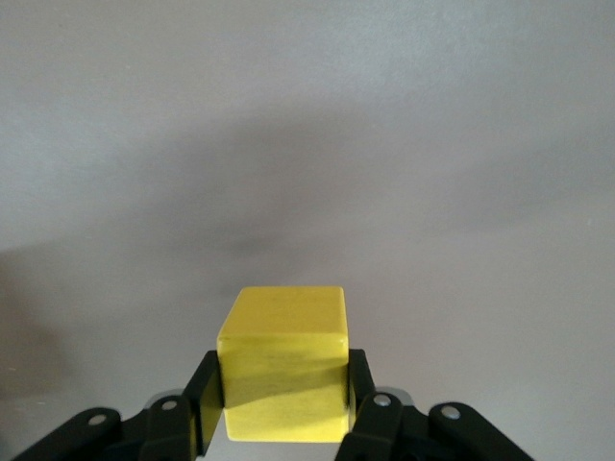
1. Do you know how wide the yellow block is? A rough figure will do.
50 mm
